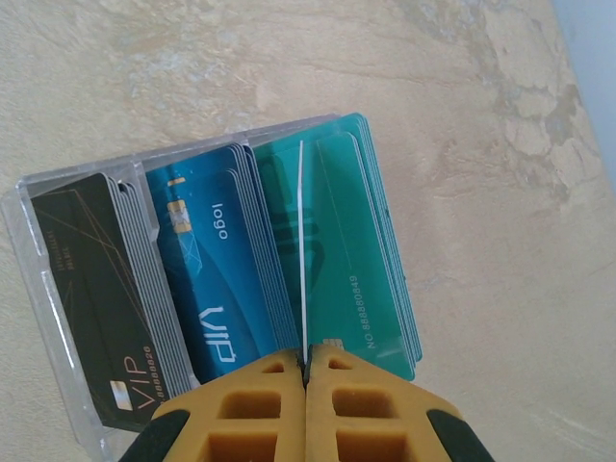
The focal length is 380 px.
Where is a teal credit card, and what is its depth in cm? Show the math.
Position in the image: (358, 300)
Endpoints: (283, 270), (395, 243)
Size in the image = sqrt((395 - 283)^2 + (270 - 243)^2) = 115 px
Real size: about 3.8 cm
Depth = focal length * real size / size in the image = 380 * 3.8 / 115 = 12.6 cm
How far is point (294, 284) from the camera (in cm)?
12.3
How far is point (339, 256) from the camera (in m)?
0.125
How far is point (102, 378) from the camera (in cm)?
13.4
